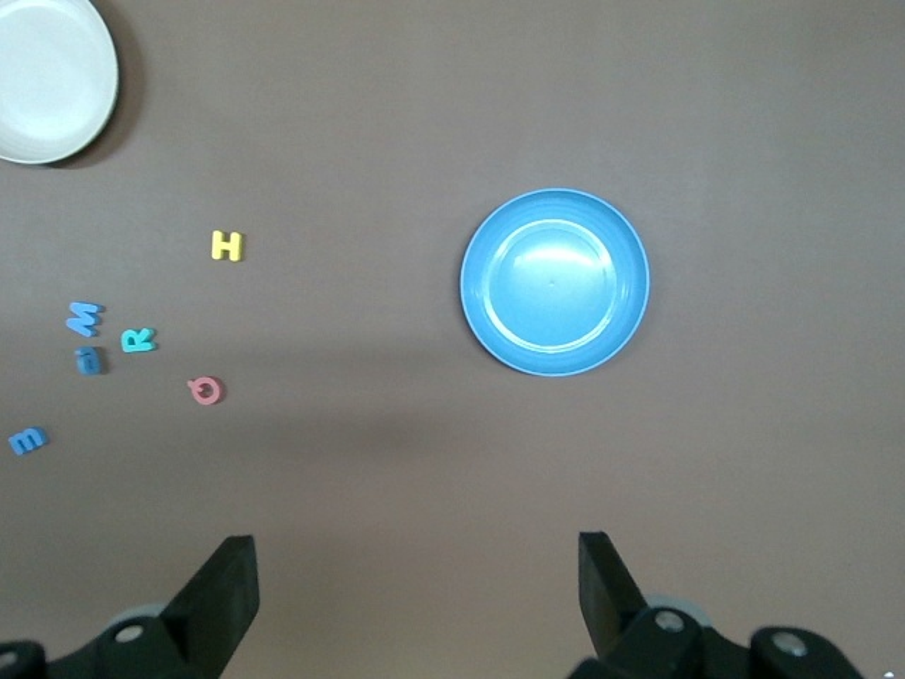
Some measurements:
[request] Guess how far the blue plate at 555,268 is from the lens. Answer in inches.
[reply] 23.3
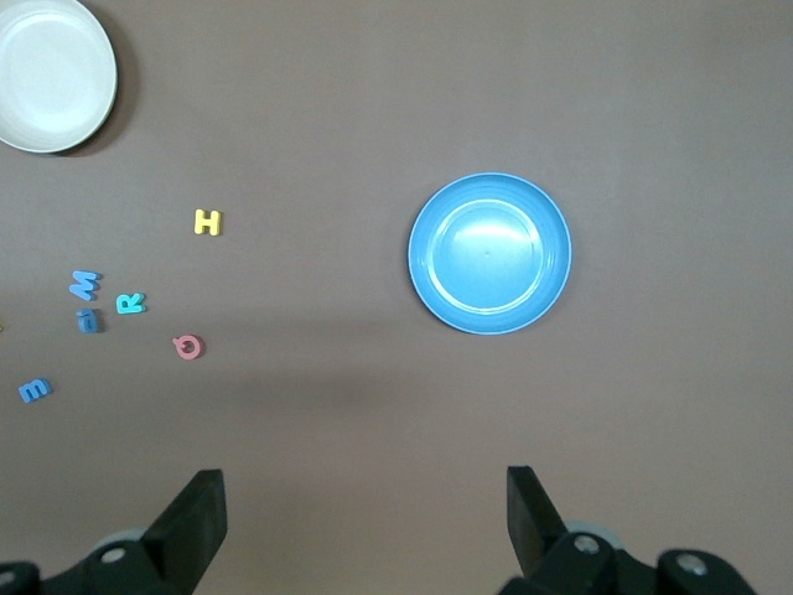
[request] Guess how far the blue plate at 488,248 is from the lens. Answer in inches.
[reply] 23.7
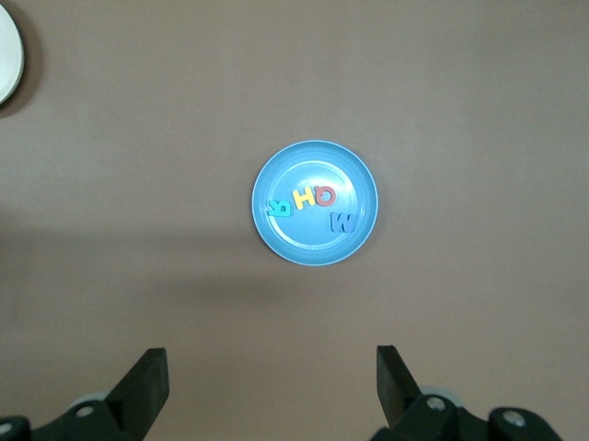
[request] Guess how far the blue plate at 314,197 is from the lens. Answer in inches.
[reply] 22.6
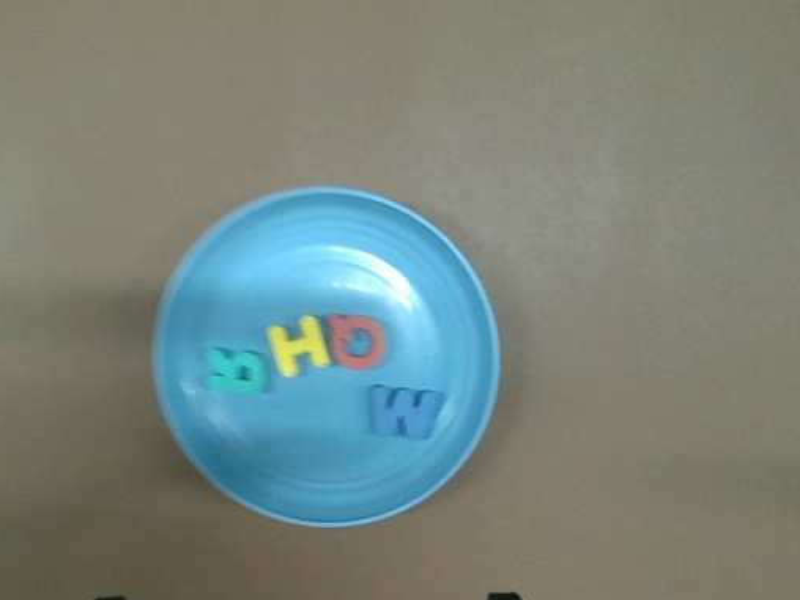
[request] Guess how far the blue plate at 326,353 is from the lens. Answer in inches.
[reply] 14.4
